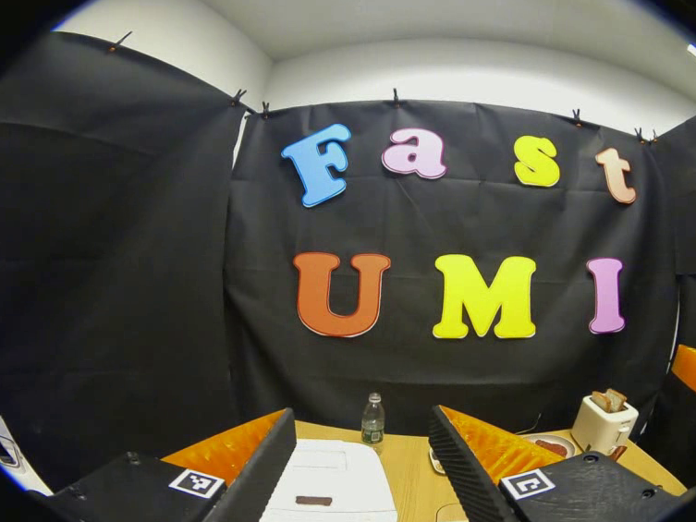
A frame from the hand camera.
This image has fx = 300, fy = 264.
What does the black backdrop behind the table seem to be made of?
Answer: Fabric or cloth-like sheeting
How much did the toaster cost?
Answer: The photo doesn't show what the toaster cost, so I can't tell.
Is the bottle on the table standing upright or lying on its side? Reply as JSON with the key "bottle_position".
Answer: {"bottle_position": "upright"}
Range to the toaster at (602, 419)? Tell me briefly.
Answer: Looks like 43 cm.
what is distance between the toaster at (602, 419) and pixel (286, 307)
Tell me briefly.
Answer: Estimated: 108 cm.
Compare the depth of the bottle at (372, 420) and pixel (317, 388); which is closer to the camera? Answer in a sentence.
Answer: The bottle at (372, 420) is closer.
